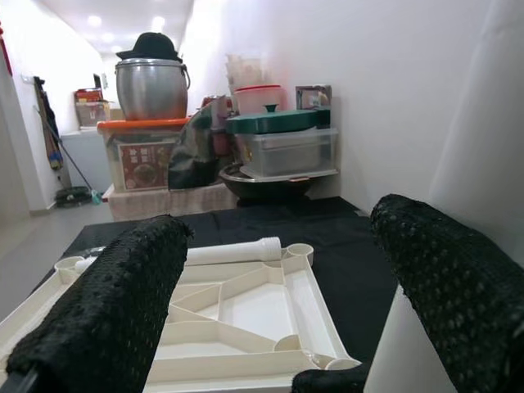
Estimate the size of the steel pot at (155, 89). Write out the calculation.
Actual span ≈ 22.7 cm
Edge pixels: (117, 89), (187, 89)
Span in the image = 187 - 117 = 70 px
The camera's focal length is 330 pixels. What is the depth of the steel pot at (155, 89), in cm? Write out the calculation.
Depth = focal length × actual span / span in the image = 330 × 22.7 / 70 = 107.0 cm
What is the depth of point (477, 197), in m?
0.087
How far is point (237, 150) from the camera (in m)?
1.140
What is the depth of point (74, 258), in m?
0.602
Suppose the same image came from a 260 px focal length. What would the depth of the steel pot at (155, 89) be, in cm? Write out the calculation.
Depth = focal length × actual span / span in the image = 260 × 22.7 / 70 = 84.3 cm
